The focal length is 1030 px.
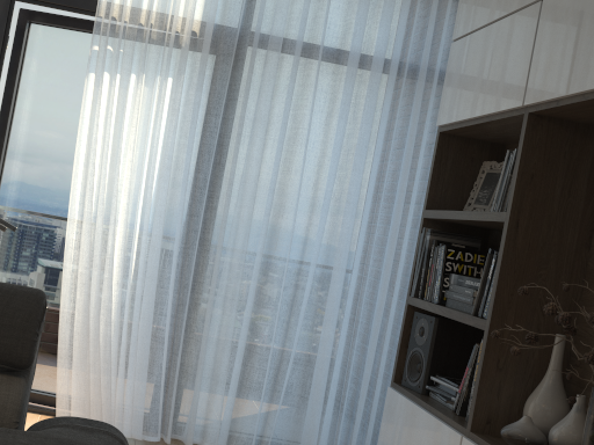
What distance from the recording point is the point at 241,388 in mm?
4929

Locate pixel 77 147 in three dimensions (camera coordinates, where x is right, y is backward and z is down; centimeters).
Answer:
(-102, -470, -35)

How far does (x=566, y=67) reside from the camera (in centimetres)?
341

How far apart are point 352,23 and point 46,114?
5.25 ft

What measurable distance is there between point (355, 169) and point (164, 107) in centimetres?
96

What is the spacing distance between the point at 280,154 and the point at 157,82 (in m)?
0.68

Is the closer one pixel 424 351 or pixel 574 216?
pixel 574 216

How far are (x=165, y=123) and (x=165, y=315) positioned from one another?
92 centimetres

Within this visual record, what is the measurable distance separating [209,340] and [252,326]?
22 centimetres

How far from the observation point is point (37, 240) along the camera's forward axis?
5.15 m

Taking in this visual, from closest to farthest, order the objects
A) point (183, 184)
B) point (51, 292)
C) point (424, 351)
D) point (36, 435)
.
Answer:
point (36, 435)
point (424, 351)
point (183, 184)
point (51, 292)

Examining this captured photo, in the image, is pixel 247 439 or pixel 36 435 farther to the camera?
pixel 247 439

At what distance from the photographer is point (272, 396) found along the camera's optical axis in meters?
4.94

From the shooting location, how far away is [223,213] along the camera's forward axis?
16.0ft

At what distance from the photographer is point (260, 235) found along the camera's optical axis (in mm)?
4922

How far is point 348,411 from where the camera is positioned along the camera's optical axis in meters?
5.13

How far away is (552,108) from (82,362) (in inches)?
88.9

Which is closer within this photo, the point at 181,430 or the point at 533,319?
the point at 533,319

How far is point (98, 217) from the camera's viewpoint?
4654mm

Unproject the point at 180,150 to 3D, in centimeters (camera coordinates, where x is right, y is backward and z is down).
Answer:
(-55, -483, -34)

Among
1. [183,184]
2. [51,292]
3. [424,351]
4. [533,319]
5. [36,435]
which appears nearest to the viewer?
[36,435]

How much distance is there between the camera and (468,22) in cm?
452

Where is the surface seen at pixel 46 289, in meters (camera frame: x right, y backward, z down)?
(-1.27, -5.15, 0.34)
